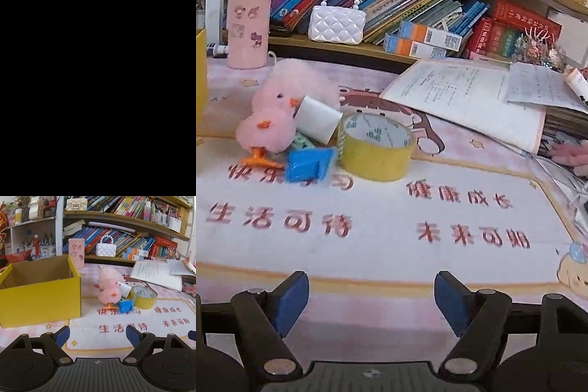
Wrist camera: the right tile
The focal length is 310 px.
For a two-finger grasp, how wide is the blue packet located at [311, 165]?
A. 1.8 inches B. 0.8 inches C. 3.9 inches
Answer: A. 1.8 inches
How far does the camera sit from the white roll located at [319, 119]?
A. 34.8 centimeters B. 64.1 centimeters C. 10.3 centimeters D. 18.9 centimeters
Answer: A. 34.8 centimeters
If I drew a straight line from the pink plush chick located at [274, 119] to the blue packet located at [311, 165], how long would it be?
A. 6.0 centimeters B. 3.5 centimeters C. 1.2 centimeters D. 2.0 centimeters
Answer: A. 6.0 centimeters
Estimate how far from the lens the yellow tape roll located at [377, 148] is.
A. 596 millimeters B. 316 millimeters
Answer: B. 316 millimeters
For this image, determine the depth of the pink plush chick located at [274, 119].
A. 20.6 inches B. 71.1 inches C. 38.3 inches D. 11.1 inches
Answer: D. 11.1 inches
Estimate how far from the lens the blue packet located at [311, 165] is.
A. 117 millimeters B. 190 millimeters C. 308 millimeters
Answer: C. 308 millimeters
